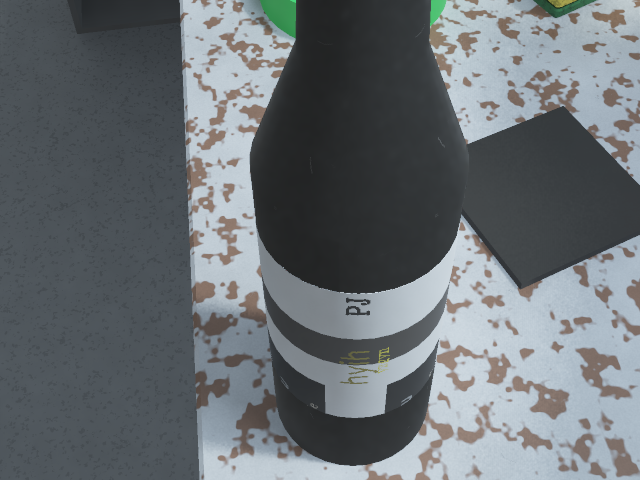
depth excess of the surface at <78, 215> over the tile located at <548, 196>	116 centimetres
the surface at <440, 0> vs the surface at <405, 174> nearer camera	The surface at <405, 174>
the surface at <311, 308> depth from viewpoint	26 centimetres
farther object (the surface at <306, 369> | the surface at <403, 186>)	The surface at <306, 369>
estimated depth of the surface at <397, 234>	23 centimetres
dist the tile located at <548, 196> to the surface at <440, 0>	14 centimetres
